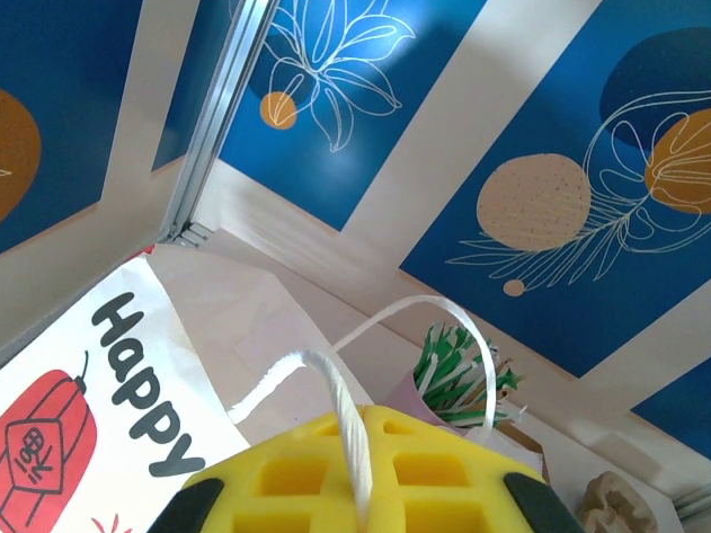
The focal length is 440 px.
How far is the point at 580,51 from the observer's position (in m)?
0.58

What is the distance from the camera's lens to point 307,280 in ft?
2.81

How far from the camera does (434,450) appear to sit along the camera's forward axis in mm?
72

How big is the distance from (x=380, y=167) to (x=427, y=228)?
13.2 cm

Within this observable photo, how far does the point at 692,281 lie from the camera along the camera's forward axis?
0.71 metres

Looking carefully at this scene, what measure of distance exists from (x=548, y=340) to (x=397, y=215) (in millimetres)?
370

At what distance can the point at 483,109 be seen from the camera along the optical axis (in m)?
0.64

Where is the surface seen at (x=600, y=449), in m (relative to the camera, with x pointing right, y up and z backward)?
(0.513, -0.383, -0.922)

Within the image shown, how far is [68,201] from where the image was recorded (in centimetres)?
49.3

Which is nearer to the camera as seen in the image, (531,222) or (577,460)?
(531,222)

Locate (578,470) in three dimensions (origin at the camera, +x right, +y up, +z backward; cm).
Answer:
(43.2, -39.5, -85.0)

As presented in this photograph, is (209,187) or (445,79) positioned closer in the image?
(445,79)

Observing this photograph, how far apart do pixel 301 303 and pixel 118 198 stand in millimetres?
341

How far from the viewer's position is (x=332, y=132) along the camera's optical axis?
0.71 metres

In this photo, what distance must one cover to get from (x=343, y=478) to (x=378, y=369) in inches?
28.74

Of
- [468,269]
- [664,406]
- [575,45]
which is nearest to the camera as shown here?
[575,45]

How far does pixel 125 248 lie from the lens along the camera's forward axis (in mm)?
712

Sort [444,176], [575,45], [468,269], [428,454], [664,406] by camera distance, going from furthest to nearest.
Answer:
1. [664,406]
2. [468,269]
3. [444,176]
4. [575,45]
5. [428,454]

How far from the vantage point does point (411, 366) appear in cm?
82.9

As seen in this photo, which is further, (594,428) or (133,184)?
(594,428)

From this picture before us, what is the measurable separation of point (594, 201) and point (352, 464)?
726mm

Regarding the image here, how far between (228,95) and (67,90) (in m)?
0.31

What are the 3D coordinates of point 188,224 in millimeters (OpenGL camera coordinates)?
(-314, 79, -833)
